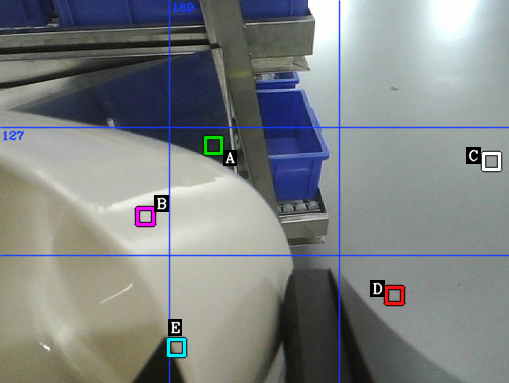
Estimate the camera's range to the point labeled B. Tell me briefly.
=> 8.2 cm, roughly.
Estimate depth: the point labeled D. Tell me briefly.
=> About 120.3 cm.
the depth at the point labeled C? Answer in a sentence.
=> It's roughly 154.2 cm from the lens.
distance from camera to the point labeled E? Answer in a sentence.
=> I'd say 7.7 cm.
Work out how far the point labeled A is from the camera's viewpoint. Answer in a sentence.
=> It's 55.7 cm away.
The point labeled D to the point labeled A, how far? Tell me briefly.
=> Around 84.3 cm.
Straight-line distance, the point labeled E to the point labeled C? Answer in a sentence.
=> The distance is about 169.0 cm.
